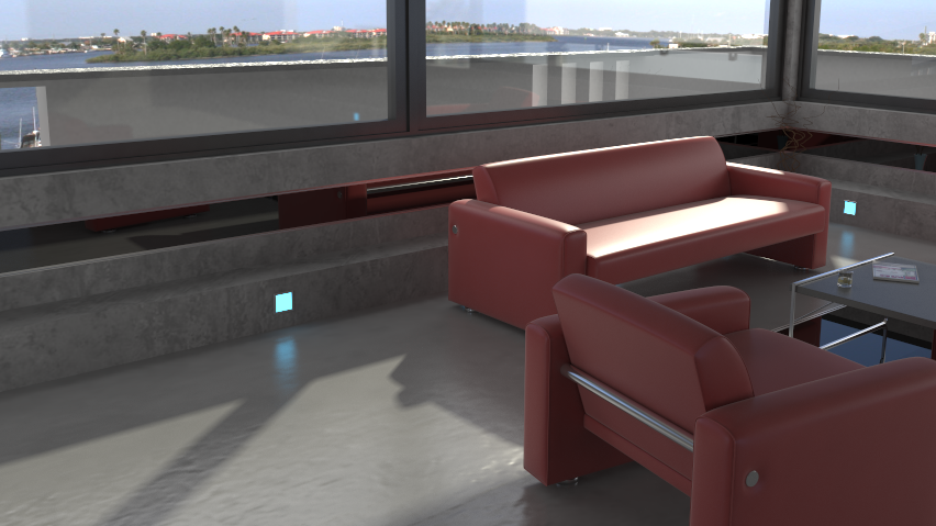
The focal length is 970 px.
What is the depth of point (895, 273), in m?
5.332
